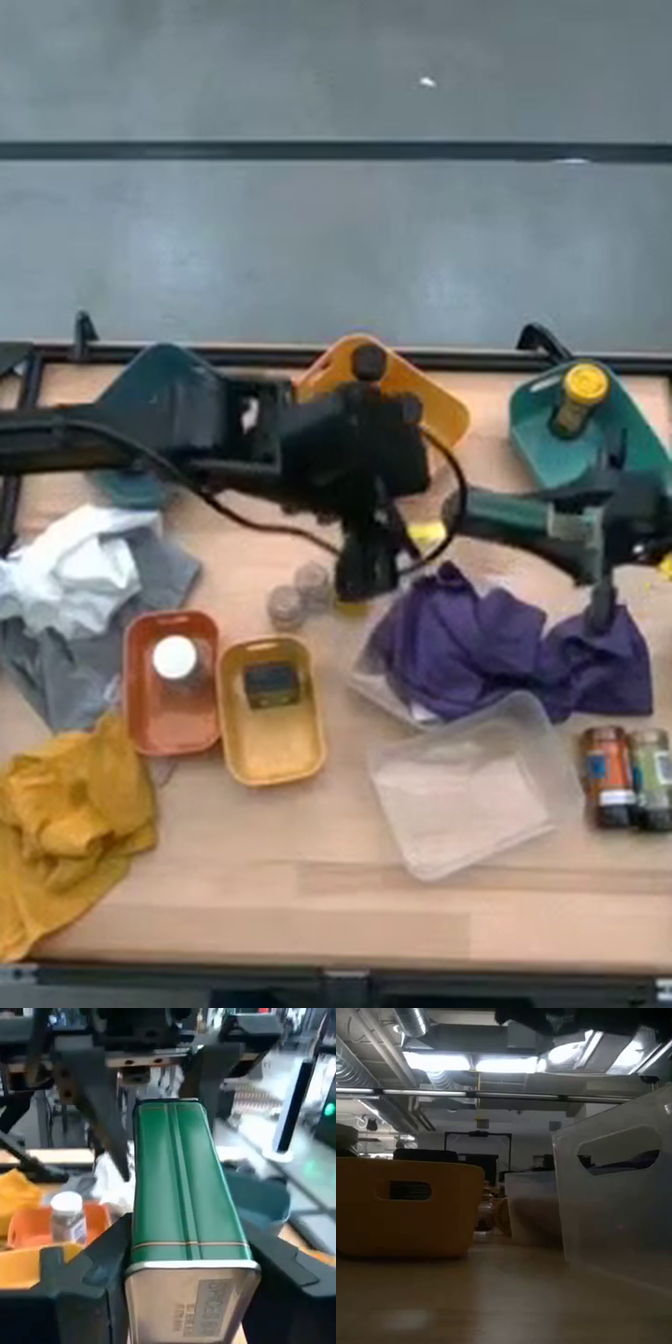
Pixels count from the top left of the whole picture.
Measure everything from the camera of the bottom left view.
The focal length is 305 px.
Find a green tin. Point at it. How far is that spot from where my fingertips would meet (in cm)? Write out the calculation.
Where the fingertips would meet: at (176, 1228), depth ≈ 10.9 cm
Green tin: at (187, 1209), depth ≈ 8.2 cm
Forward = object depth − fingertip depth = 8.2 − 10.9 = -2.7 cm
Right of the fingertips ≈ 0.0 cm
Down from the fingertips ≈ -1.0 cm
Distance = √(forward² + right² + down²) = √((-2.7)² + 0.0² + (-1.0)²) = 2.9 cm
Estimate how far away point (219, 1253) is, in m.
0.07
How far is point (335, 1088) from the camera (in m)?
4.54
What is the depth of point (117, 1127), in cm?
18.1
